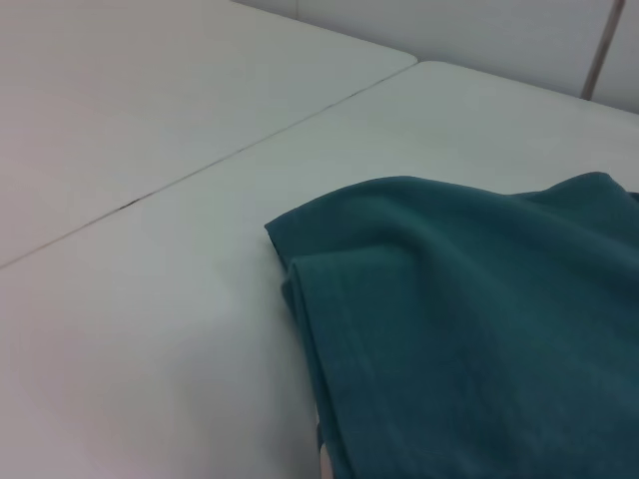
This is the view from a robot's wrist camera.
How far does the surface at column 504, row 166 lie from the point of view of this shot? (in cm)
50.9 cm

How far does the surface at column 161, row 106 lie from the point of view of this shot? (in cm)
53.3 cm

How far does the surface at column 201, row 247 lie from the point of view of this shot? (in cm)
36.3 cm

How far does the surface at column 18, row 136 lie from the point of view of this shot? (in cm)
45.6 cm

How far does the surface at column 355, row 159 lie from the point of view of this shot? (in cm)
48.9 cm

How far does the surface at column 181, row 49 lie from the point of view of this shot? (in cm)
66.7 cm

